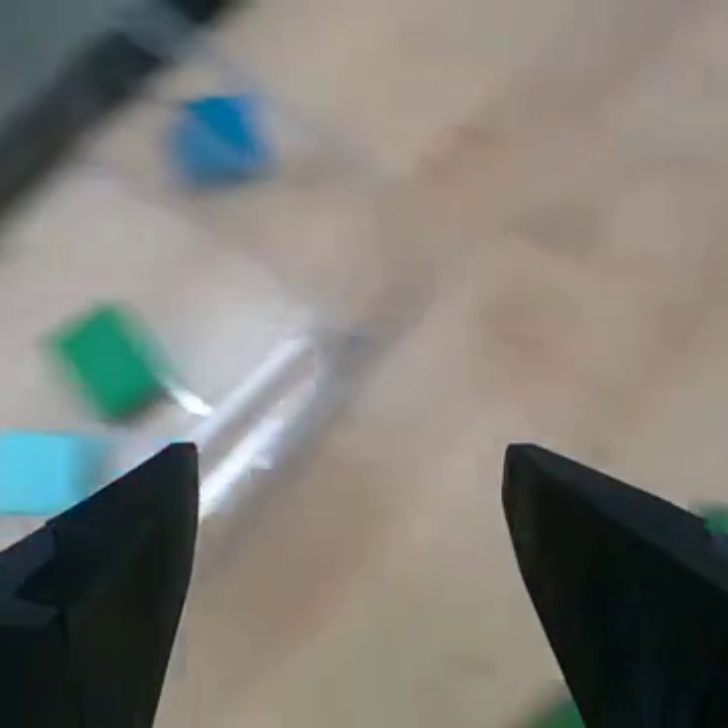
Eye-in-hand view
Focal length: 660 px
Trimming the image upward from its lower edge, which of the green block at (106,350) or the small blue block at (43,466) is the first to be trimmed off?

The small blue block.

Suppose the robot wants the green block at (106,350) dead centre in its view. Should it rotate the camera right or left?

Left.

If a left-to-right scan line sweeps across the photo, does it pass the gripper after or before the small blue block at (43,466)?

After.

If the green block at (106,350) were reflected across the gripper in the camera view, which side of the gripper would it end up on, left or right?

Right.

